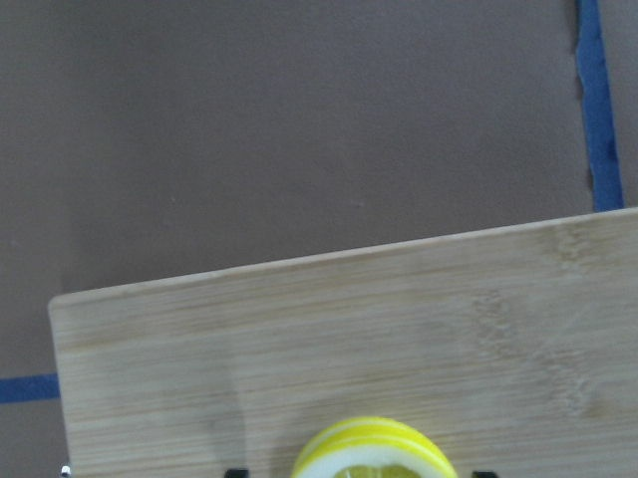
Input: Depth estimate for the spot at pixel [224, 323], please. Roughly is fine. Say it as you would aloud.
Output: Sixteen centimetres
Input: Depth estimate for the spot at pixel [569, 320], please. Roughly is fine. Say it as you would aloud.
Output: Fifteen centimetres
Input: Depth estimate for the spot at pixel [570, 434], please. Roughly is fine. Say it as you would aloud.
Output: Fifteen centimetres
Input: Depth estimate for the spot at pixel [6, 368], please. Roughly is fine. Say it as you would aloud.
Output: Nineteen centimetres
